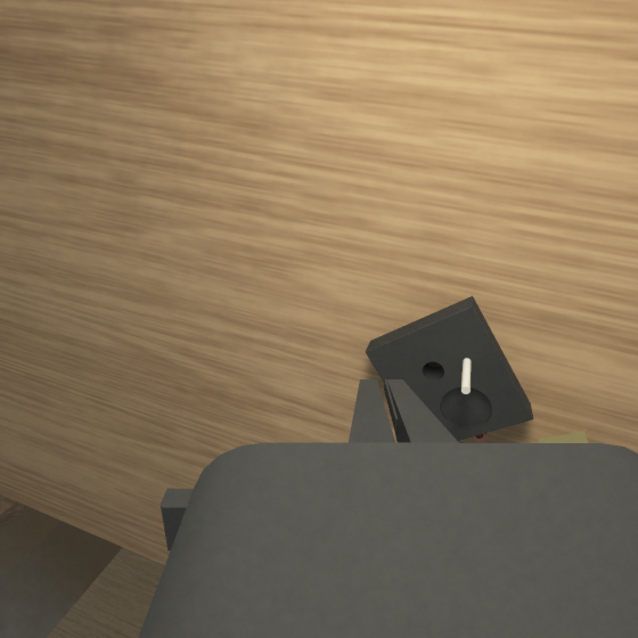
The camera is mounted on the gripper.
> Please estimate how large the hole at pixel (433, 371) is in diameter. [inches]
0.6 inches
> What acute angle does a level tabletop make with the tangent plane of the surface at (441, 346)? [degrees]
0 deg
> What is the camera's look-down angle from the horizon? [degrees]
61 deg
